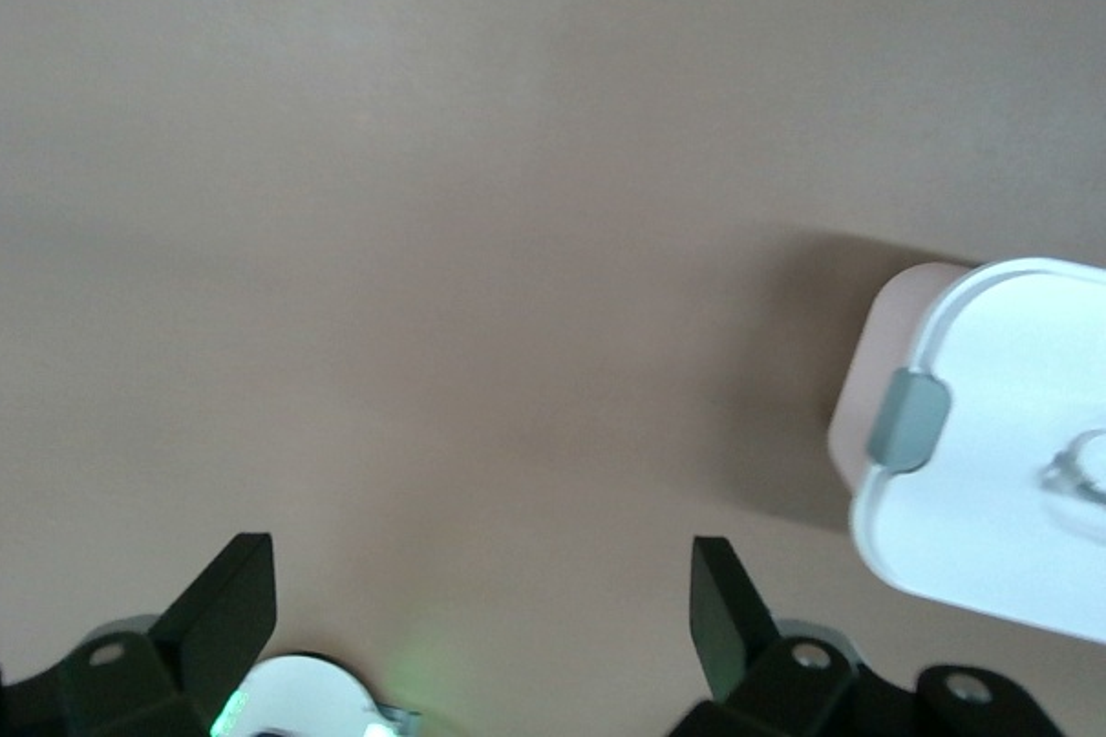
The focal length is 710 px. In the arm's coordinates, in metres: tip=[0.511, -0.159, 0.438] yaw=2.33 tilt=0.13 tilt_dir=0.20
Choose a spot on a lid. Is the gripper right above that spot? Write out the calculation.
Lid: pixel (978, 516)
Going straight down, the gripper lands at: (550, 276)
Error right in the picture ~ 0.283 m
Error up in the picture ~ -0.138 m
Picture right, in the arm's axes = (cos(yaw), sin(yaw)) = (cos(2.33), sin(2.33)) = (-0.688, 0.725)
Picture up, in the arm's axes = (-sin(yaw), cos(yaw)) = (-0.725, -0.688)
Move = error right * picture right + error up * picture up = 0.283 * (-0.688, 0.725) + (-0.138) * (-0.725, -0.688) = (-0.095, 0.300) m
Goal = tip + move = (0.511, -0.159) + (-0.095, 0.300) = (0.416, 0.141) m
Length of the move = sqrt((-0.095)**2 + 0.300**2) = 0.315 m
Lined up (within 0.02 m)? 0.315 >= 0.02, so no
